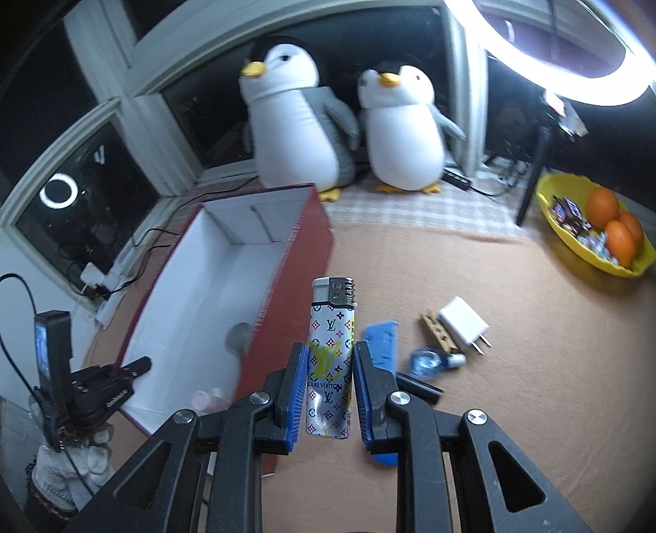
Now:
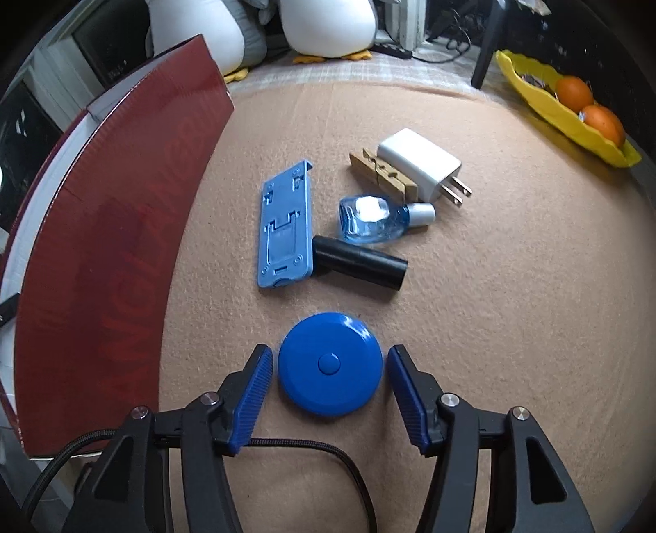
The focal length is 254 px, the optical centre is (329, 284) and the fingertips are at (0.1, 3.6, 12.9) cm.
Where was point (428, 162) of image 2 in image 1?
[467, 328]
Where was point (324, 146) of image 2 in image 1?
[403, 300]
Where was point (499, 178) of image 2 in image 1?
[516, 324]
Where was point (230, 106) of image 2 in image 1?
[332, 240]
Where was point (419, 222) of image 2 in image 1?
[454, 365]
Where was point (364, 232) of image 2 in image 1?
[423, 372]
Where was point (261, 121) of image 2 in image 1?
[357, 262]
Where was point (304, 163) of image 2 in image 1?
[393, 324]
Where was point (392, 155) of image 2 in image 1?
[446, 322]
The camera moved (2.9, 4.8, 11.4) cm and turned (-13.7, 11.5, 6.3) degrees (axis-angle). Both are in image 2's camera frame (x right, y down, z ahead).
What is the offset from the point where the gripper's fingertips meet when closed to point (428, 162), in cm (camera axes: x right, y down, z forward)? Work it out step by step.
Match in image 1: (467, 328)
Lens distortion: too large to triangulate
Estimated depth ≈ 13.2 cm
Right of the camera ≈ 6.0 cm
Down from the camera ≈ -7.4 cm
From the fingertips = (right, down, depth) - fingertips = (6.0, -7.4, 13.2) - (0.1, 3.6, 12.9) = (5.9, -11.0, 0.3) cm
Between the fingers? no
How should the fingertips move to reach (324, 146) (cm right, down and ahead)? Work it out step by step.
Match in image 1: (403, 300)
Lens distortion: too large to triangulate
Estimated depth ≈ 17.3 cm
Right of the camera ≈ -0.4 cm
Down from the camera ≈ -10.5 cm
From the fingertips = (right, down, depth) - fingertips = (-0.4, -10.5, 17.3) - (0.1, 3.6, 12.9) = (-0.5, -14.1, 4.4) cm
Between the fingers? no
